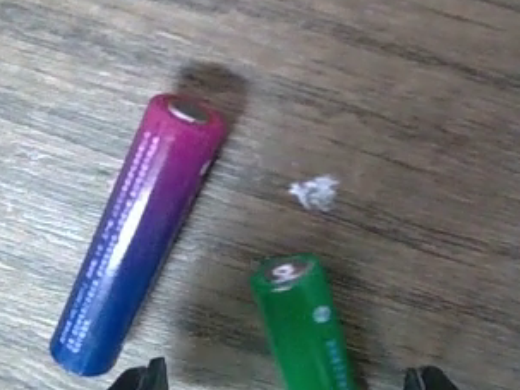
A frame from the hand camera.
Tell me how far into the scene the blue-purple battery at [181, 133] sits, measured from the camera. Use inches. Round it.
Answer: 3 in.
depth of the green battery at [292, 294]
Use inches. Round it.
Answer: 4 in.
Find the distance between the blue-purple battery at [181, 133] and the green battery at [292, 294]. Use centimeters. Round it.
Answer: 3 cm.
